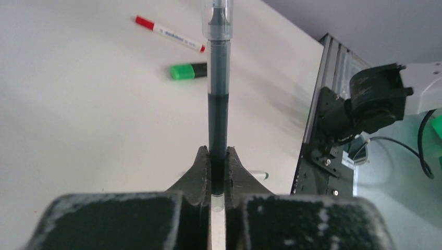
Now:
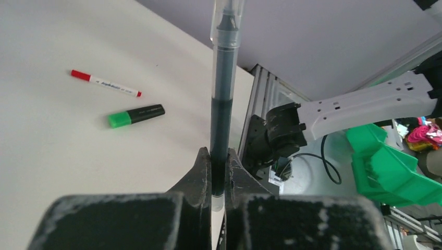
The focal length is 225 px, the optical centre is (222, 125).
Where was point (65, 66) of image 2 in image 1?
[130, 11]
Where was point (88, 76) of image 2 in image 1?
[152, 24]
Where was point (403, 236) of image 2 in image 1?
out of view
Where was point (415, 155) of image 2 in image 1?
out of view
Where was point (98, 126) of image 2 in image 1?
[161, 77]
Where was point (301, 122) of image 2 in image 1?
[405, 86]
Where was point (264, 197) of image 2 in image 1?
on the gripper
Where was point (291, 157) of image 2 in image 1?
[367, 139]
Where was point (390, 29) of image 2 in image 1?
out of view
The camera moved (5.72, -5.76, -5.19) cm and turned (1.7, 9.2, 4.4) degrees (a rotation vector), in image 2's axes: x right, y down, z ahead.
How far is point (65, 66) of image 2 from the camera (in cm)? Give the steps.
Match in image 1: (130, 11)
Lens distortion: small
Corrected for the turn = (130, 11) rotated by (-1.7, -9.2, -4.4) degrees = (77, 19)
Disparity in y = 19 - 66 = -47 px
Pixels from centre = 19 - 125 = -106 px
Depth = (focal length × move down - pixels from centre × move ahead) / disparity = (225 × (-5.76) - (-106) × (-5.19)) / (-47) = (-1296 - 550.14) / (-47) = -1846.14 / (-47) = 39.3 cm
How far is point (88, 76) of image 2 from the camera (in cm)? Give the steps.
Match in image 1: (152, 24)
Lens distortion: small
Corrected for the turn = (152, 24) rotated by (-1.7, -9.2, -4.4) degrees = (103, 33)
Disparity in y = 33 - 76 = -43 px
Pixels from centre = 33 - 125 = -92 px
Depth = (focal length × move down - pixels from centre × move ahead) / disparity = (225 × (-5.76) - (-92) × (-5.19)) / (-43) = (-1296 - 477.48) / (-43) = -1773.48 / (-43) = 41.2 cm
